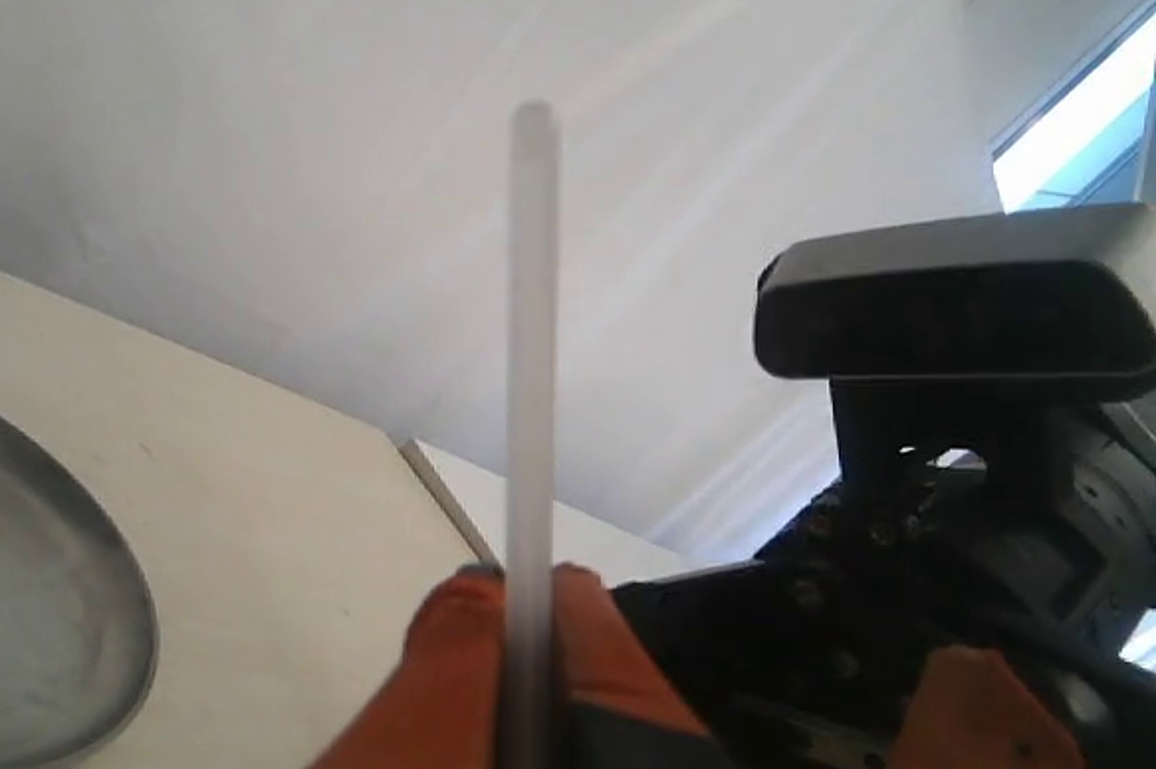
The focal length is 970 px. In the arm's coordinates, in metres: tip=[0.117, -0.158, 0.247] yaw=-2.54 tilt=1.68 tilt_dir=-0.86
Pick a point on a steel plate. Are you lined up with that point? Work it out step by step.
Steel plate: pixel (4, 639)
Where the gripper would land, going straight down: below the image
Gap right in the image ≈ -0.059 m
Gap up in the image ≈ 0.311 m
Image right, in the arm's axes = (cos(yaw), sin(yaw)) = (cos(-2.54), sin(-2.54)) = (-0.824, -0.566)
Image up, in the arm's axes = (-sin(yaw), cos(yaw)) = (0.566, -0.824)
Move = gap right · image right + gap up · image up = -0.059 · (-0.824, -0.566) + 0.311 · (0.566, -0.824) = (0.225, -0.223) m
New position = tip + move = (0.117, -0.158) + (0.225, -0.223) = (0.342, -0.381) m
Distance to move = √(0.225² + (-0.223)²) = 0.317 m
Lined up (within 0.02 m)? 0.317 ≥ 0.02, so no
